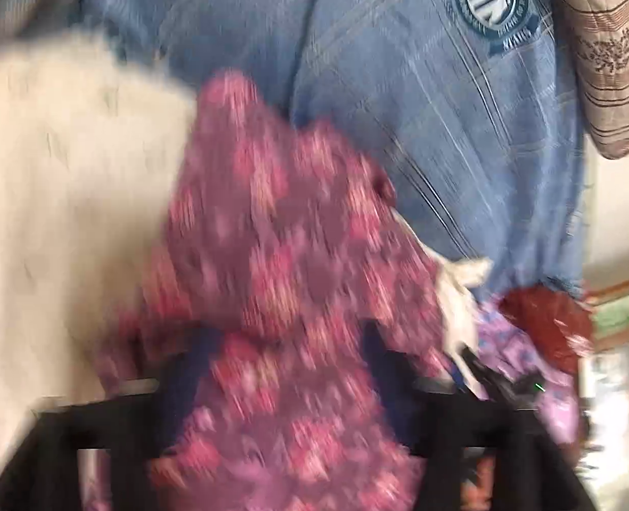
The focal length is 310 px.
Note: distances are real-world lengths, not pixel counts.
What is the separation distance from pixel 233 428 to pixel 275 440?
0.03 metres

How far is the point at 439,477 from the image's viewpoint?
2.05 inches

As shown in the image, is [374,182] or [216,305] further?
[374,182]

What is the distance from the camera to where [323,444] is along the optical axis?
0.552ft

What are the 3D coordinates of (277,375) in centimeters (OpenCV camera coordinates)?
(-2.1, 7.1, 17.6)

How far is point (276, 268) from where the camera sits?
19.8 cm

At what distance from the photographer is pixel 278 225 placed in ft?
0.69

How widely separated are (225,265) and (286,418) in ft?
0.33

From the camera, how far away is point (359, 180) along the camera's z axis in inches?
10.80

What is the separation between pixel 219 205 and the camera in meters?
0.20

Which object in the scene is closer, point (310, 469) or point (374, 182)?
point (310, 469)

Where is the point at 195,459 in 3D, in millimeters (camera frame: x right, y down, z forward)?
(-60, 111, 133)

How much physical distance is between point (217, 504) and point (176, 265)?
14.3 cm

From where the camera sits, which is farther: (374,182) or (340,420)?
(374,182)

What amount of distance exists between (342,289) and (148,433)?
163 millimetres

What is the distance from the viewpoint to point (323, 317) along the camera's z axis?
198 millimetres

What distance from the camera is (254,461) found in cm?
14.7

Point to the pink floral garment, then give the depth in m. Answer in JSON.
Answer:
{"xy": [276, 253], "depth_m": 0.202}
